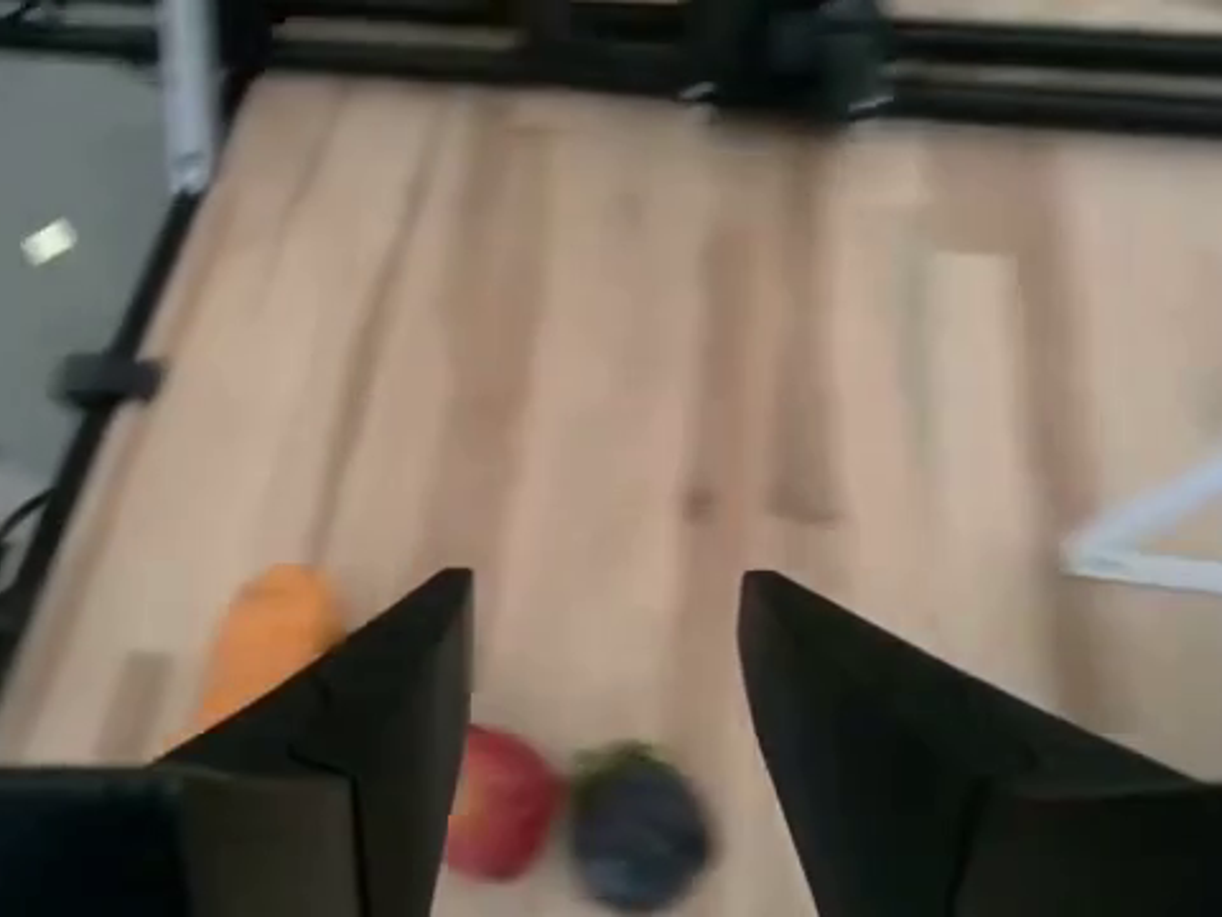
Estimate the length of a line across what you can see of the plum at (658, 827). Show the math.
Physical size ≈ 5.7 cm
Edges: (568, 827), (711, 827)
Size in pixels = 711 - 568 = 143 px
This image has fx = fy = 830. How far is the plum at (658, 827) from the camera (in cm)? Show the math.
Distance from the camera = focal length · physical size / size in pixels = 830 · 5.7 / 143 = 33.1 cm
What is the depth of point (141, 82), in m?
0.617
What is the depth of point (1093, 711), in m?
0.374
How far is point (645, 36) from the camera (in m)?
0.556
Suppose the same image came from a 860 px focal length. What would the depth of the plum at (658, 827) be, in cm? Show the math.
Distance from the camera = focal length · physical size / size in pixels = 860 · 5.7 / 143 = 34.3 cm
